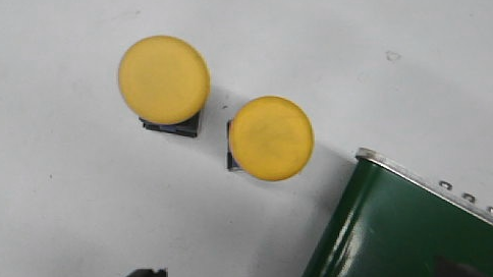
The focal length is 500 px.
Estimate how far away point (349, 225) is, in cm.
23.5
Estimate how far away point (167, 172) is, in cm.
28.9
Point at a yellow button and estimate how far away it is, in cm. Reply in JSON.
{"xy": [163, 74], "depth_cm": 21.8}
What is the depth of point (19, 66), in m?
0.278
